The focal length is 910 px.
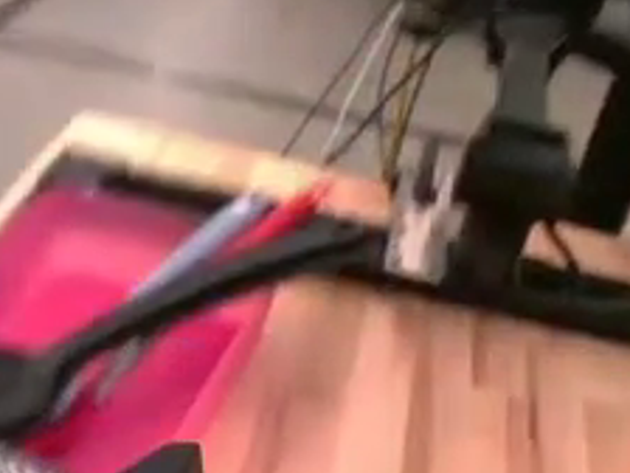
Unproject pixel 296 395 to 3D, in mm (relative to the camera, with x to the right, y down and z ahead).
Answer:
(-12, 112, 633)

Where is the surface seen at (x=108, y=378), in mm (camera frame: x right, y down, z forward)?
(-132, 91, 582)

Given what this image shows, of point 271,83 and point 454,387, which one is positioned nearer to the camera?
point 454,387

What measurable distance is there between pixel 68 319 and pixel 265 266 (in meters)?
0.154

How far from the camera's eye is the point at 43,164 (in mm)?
810

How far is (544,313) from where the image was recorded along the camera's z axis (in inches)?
29.42

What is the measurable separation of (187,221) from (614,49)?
539 mm

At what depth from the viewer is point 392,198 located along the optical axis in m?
0.848

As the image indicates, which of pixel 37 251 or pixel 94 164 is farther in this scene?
pixel 94 164

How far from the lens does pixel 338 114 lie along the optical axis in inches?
117.95

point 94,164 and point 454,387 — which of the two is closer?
point 454,387

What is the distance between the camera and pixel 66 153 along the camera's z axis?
83.7 centimetres

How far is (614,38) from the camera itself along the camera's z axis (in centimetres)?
98.8

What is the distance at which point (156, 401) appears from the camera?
1.945ft

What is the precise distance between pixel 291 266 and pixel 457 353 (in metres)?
0.163

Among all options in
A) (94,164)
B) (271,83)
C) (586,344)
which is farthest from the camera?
(271,83)

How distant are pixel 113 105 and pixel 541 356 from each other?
2.286 meters

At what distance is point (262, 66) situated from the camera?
3.241 metres

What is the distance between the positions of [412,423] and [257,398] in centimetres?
10.9

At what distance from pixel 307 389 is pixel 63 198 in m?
0.236

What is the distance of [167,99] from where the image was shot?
9.518 ft

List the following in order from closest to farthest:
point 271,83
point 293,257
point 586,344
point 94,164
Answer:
1. point 293,257
2. point 586,344
3. point 94,164
4. point 271,83

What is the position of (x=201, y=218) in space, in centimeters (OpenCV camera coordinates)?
(-9.7, -1.4, 79.4)
